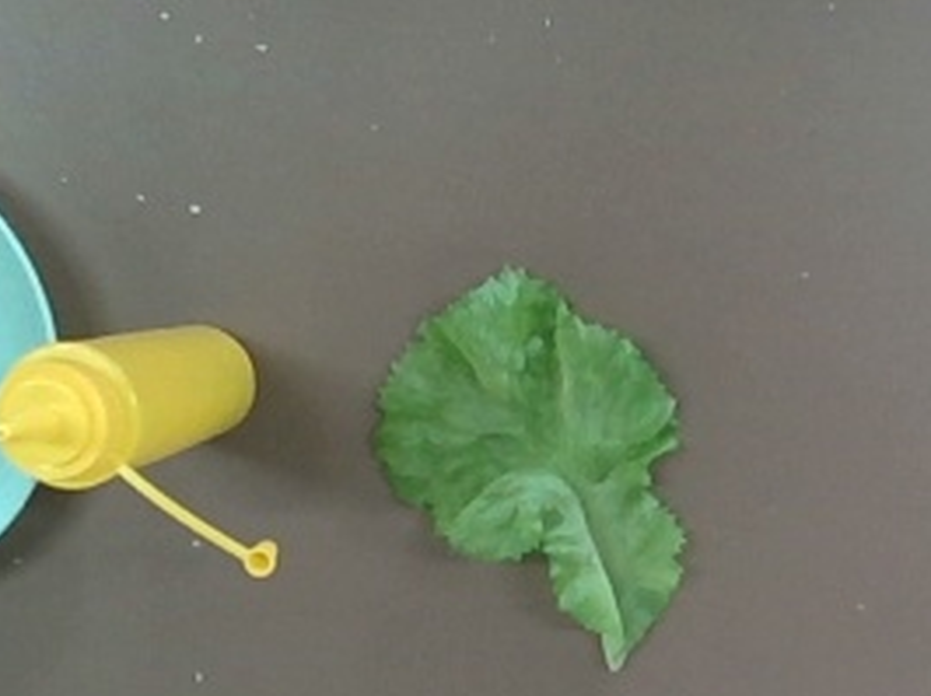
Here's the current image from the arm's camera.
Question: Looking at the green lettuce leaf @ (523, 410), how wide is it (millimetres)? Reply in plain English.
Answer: Edge to edge, the green lettuce leaf @ (523, 410) spans 143 millimetres.

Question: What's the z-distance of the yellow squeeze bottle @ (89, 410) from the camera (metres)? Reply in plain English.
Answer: The distance from the camera to the yellow squeeze bottle @ (89, 410) is 0.426 metres.

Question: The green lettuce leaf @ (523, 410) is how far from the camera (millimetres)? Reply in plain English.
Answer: The green lettuce leaf @ (523, 410) has a depth from the camera of 565 millimetres.

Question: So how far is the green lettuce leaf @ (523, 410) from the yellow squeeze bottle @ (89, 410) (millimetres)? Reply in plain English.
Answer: Straight-line distance, the green lettuce leaf @ (523, 410) to the yellow squeeze bottle @ (89, 410): 188 millimetres.

